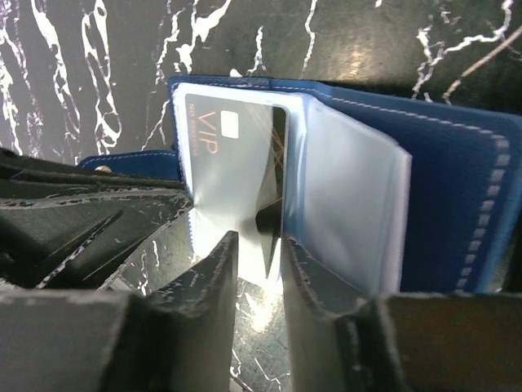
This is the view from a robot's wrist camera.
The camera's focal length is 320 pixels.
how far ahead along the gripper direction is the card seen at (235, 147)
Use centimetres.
About 2.5 cm
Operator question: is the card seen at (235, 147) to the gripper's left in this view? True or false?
True
